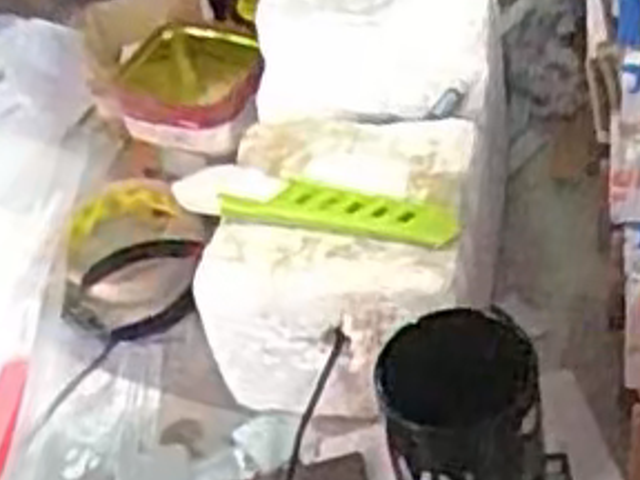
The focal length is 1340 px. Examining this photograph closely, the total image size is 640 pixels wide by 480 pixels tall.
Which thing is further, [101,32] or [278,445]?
[101,32]

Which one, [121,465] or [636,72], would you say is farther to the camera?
[121,465]

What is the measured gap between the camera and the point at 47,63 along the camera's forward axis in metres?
1.066

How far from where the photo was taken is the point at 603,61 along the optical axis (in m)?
0.737

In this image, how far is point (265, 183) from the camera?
2.447 ft

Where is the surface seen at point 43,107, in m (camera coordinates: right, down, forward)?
(-0.203, -0.099, 1.039)

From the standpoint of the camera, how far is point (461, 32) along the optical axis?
798 millimetres

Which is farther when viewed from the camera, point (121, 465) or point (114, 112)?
point (114, 112)

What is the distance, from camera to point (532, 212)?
0.894 m

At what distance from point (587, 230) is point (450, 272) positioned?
17.3cm

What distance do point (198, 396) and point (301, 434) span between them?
0.238 ft

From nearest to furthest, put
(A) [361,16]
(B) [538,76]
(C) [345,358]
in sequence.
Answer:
1. (C) [345,358]
2. (A) [361,16]
3. (B) [538,76]

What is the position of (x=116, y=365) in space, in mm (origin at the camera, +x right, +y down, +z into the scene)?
(-122, 76, 842)

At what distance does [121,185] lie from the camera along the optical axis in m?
0.940

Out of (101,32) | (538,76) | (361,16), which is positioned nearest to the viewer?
(361,16)

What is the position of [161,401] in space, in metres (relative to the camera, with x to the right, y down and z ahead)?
(-0.092, 0.095, 0.817)

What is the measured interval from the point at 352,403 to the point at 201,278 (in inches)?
4.39

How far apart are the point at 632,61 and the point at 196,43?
0.412 meters

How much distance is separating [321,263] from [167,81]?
30.4cm

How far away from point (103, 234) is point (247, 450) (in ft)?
0.713

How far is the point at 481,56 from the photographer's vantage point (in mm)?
804

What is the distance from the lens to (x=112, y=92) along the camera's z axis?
0.953 m

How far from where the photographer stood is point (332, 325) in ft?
2.377
